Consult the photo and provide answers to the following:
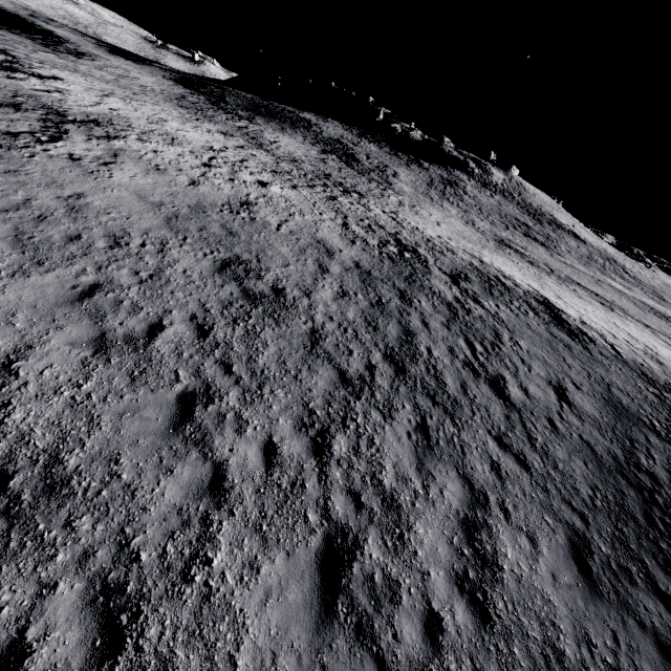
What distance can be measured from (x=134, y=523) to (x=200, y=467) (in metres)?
1.27

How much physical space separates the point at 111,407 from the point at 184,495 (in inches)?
89.3

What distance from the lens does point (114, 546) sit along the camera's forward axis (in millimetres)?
4969

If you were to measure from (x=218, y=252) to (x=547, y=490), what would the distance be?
12.2m

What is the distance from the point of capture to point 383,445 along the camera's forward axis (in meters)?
8.01

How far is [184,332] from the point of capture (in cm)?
841

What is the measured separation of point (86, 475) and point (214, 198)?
12.9m

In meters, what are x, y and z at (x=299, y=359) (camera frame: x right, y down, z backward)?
(-0.99, 0.64, -9.17)

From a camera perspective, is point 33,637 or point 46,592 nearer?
point 33,637

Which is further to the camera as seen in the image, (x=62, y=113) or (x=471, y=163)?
(x=471, y=163)

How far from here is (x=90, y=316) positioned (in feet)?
25.4

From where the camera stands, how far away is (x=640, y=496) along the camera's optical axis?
9.45 meters

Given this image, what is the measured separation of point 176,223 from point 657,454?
60.4ft

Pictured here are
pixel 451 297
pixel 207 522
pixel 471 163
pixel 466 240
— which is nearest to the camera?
pixel 207 522

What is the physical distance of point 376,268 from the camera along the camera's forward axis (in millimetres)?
15562

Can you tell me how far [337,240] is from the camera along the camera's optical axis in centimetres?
1659

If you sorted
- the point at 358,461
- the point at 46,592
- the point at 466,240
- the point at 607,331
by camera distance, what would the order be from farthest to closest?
the point at 466,240
the point at 607,331
the point at 358,461
the point at 46,592

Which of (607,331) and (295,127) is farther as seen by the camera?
(295,127)

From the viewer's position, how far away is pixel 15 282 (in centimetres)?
762

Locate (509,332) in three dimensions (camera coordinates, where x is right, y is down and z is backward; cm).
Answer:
(775, -12, -1499)

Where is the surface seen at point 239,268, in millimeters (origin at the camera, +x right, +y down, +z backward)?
(-3264, -2265, -11414)

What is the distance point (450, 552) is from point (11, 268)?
11539mm

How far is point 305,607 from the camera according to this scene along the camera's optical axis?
524 centimetres
